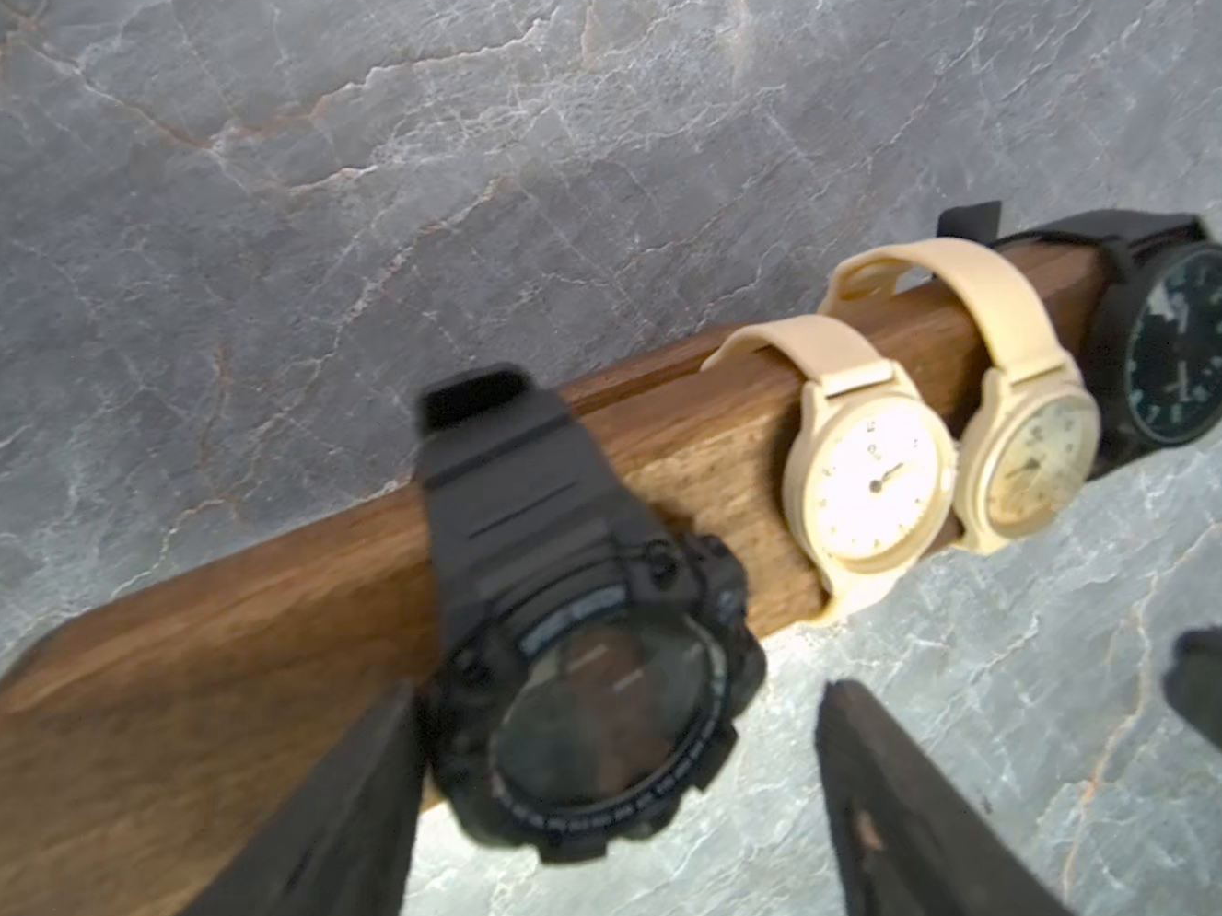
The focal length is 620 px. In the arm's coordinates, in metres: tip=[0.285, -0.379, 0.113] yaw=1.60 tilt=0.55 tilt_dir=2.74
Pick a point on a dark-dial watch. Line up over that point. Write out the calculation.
Dark-dial watch: pixel (1182, 340)
Going straight down, the gripper lands at: (609, 720)
Gap right in the picture ≈ 0.118 m
Gap up in the picture ≈ 0.057 m
Picture right, in the arm's axes = (cos(yaw), sin(yaw)) = (cos(1.60), sin(1.60)) = (-0.029, 1.000)
Picture up, in the arm's axes = (-sin(yaw), cos(yaw)) = (-1.000, -0.029)
Move = gap right × picture right + gap up × picture up = 0.118 × (-0.029, 1.000) + 0.057 × (-1.000, -0.029) = (-0.060, 0.116) m
New position = tip + move = (0.285, -0.379) + (-0.060, 0.116) = (0.225, -0.263) m
Length of the move = √((-0.060)² + 0.116²) = 0.131 m
Lined up already (within 0.02 m)? 0.131 ≥ 0.02, so no
